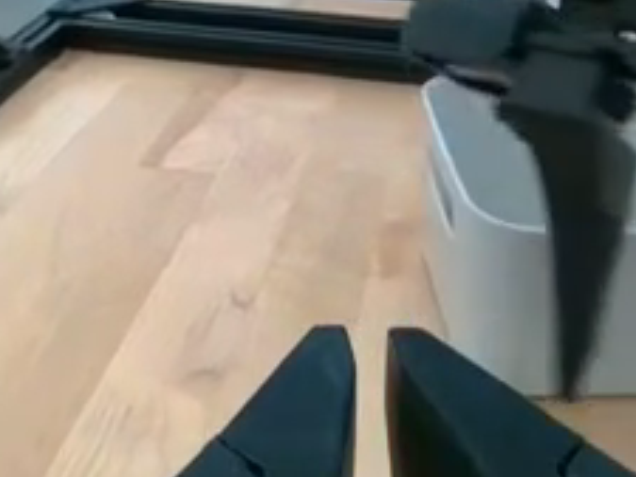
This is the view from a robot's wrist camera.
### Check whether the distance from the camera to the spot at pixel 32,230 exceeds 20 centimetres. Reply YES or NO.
YES.

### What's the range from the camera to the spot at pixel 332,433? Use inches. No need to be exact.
Approx. 3 inches.

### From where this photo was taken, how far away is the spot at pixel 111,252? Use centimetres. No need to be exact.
Approx. 44 centimetres.

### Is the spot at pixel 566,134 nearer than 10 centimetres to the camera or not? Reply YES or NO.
NO.

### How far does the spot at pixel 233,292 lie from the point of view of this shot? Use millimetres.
Approx. 415 millimetres.

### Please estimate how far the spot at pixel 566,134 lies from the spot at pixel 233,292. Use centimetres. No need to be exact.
Approx. 22 centimetres.

